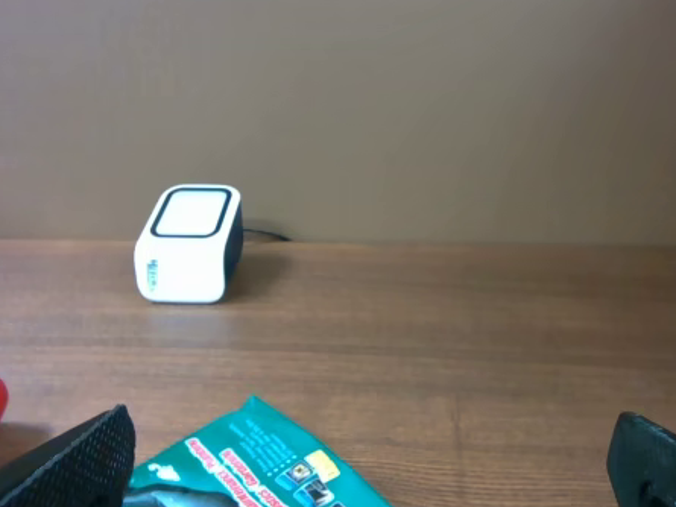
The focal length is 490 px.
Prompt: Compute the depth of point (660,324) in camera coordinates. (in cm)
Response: 45.1

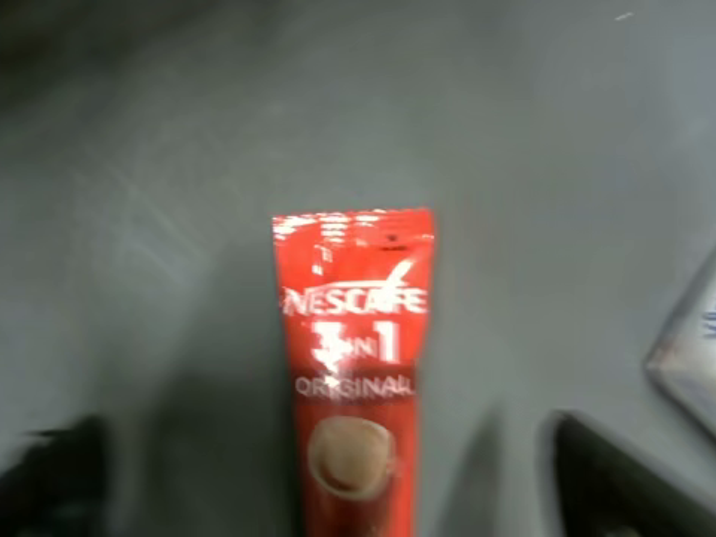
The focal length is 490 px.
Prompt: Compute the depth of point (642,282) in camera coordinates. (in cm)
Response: 13.5

